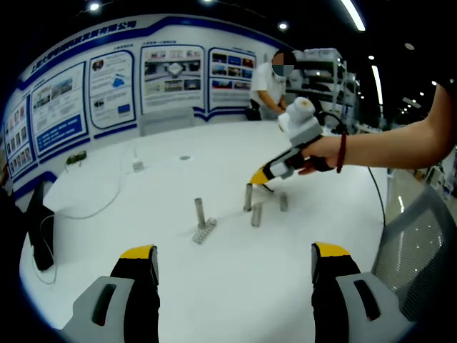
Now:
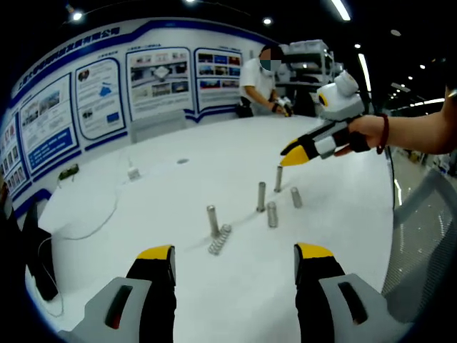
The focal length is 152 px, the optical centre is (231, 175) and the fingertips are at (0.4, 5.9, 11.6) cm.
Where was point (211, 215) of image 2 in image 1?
[198, 207]
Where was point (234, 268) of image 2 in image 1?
[213, 257]
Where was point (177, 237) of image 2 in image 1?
[168, 225]
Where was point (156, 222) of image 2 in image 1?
[152, 211]
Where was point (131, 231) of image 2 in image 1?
[129, 217]
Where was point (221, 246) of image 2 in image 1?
[204, 236]
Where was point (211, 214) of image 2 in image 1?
[198, 206]
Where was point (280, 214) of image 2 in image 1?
[264, 214]
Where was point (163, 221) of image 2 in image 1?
[158, 211]
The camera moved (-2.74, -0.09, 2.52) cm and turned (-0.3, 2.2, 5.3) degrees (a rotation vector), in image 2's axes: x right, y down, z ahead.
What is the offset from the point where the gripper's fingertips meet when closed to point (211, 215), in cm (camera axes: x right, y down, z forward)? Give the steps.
Same point in image 1: (198, 207)
Lens distortion: small
Corrected for the turn = (198, 207) rotated by (0.3, -2.2, -5.3) degrees = (195, 210)
Shift in x = 195 - 211 = -16 px
Pixels from centre = 195 - 231 = -36 px
Depth = (focal length * move right - pixels from centre * move ahead) / shift = (152 * (-2.74) - (-36) * 2.52) / (-16) = (-416.48 - (-90.72)) / (-16) = -325.76 / (-16) = 20.4 cm
Right of the camera: about -2.9 cm
Down from the camera: about 5.5 cm
Offset = (right, down, depth) - fingertips = (-2.9, 5.5, 20.4) - (0.4, 5.9, 11.6) = (-3.3, -0.4, 8.8) cm
Is that point where the fingertips would close? no
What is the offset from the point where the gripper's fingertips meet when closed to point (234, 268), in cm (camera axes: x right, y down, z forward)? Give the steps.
Same point in image 1: (213, 257)
Lens distortion: too large to triangulate
Depth: about 17.2 cm
Right of the camera: about 0.3 cm
Down from the camera: about 12.2 cm
Offset = (right, down, depth) - fingertips = (0.3, 12.2, 17.2) - (0.4, 5.9, 11.6) = (-0.1, 6.3, 5.6) cm
Is that point where the fingertips would close? no
